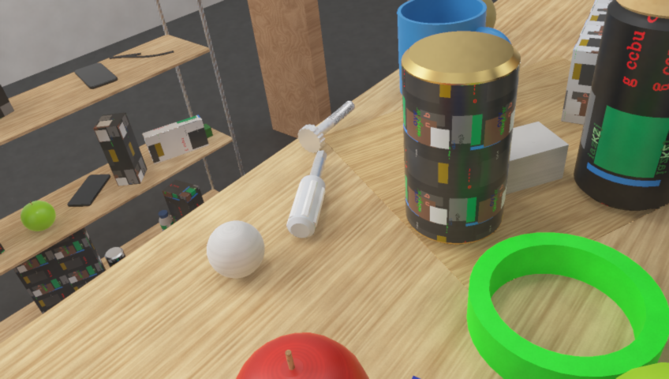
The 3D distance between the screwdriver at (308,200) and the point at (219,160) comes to 1867mm.
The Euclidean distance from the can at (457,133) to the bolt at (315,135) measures 170mm.
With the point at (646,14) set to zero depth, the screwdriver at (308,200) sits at 84mm.
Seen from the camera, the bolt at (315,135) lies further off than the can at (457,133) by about 148mm.
